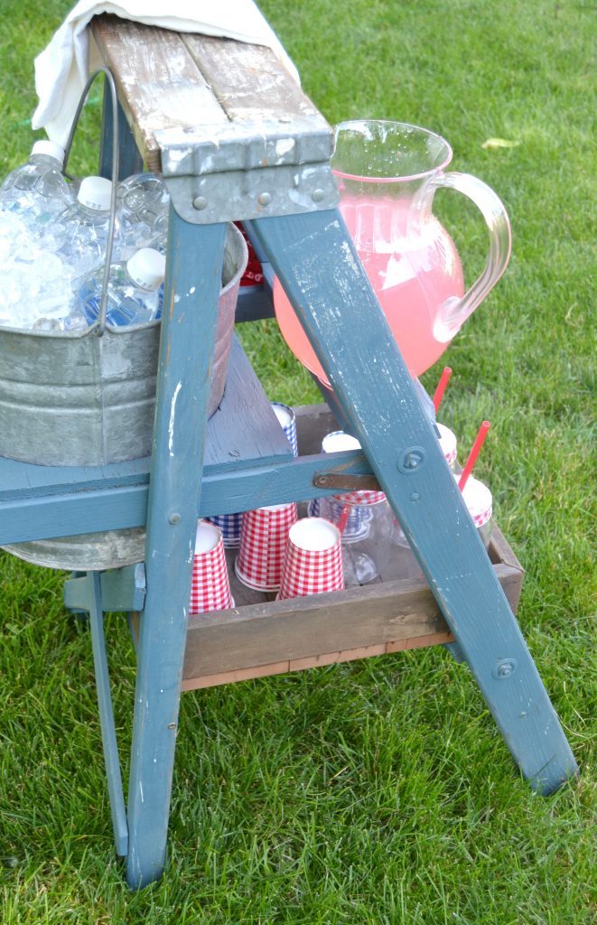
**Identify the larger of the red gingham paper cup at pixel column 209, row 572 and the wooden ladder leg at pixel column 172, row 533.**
the wooden ladder leg

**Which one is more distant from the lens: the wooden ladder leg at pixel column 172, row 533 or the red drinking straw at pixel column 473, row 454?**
the red drinking straw

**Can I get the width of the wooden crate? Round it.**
1 foot

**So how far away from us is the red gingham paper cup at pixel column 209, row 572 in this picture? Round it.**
5 feet

